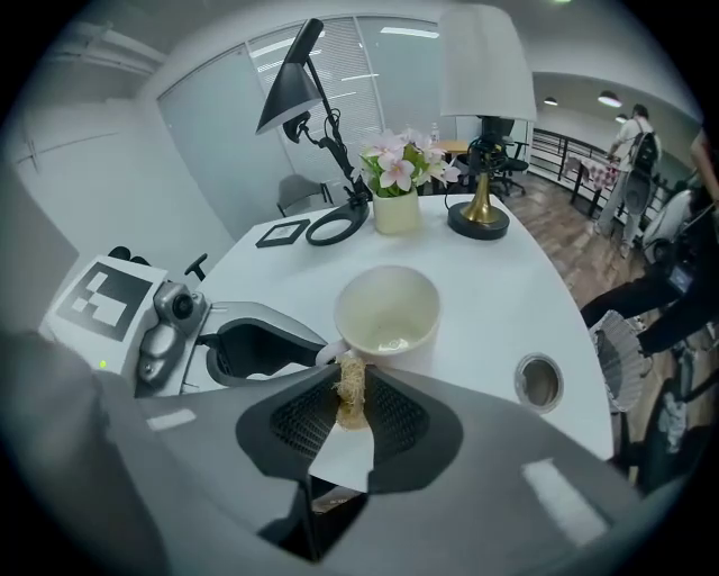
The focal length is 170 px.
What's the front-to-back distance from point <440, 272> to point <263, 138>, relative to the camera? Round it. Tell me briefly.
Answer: Around 104 cm deeper.
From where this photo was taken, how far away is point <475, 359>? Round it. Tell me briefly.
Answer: The depth is 15 cm.
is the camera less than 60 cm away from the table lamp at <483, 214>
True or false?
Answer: True
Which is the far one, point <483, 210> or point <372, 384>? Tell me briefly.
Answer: Farther: point <483, 210>
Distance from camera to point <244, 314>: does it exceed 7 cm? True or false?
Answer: True
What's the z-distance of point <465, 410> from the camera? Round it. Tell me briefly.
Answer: About 5 cm from the camera.
